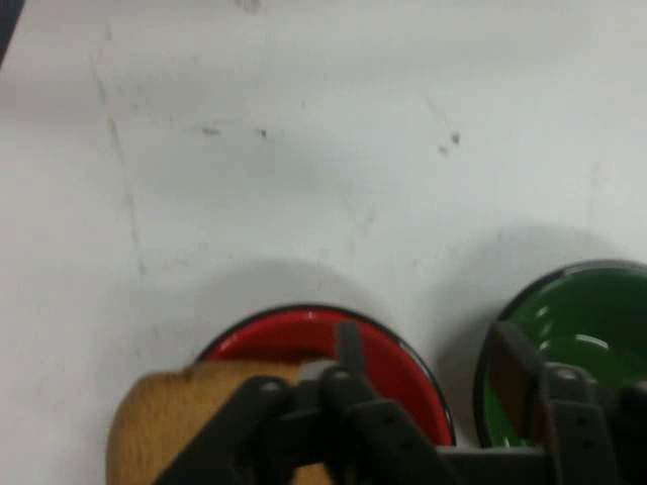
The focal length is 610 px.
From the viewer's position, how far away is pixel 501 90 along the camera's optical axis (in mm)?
413

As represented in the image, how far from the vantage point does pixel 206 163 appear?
0.407 m

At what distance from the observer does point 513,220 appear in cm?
39.7

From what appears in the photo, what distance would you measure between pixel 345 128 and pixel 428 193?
0.070 m

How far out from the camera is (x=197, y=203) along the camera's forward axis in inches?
15.85

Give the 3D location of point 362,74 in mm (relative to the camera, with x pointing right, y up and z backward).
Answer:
(26, 114, -416)

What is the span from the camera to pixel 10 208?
0.404 meters

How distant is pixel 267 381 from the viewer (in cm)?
12.8

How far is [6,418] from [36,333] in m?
0.054

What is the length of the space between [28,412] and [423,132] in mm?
307

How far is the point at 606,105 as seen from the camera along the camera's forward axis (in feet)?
1.343

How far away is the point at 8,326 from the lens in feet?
1.282

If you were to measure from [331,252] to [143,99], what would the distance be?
0.165m

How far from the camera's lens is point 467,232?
1.298 ft

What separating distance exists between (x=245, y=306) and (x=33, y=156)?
17.4cm

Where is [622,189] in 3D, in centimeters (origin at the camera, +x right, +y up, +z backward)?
(19.2, 3.4, -39.9)

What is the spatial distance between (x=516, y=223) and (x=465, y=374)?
10.2 centimetres

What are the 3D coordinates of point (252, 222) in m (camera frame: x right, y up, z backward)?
(-0.047, 0.012, -0.400)

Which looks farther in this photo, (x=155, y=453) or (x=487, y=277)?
(x=487, y=277)

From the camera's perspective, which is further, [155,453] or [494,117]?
[494,117]
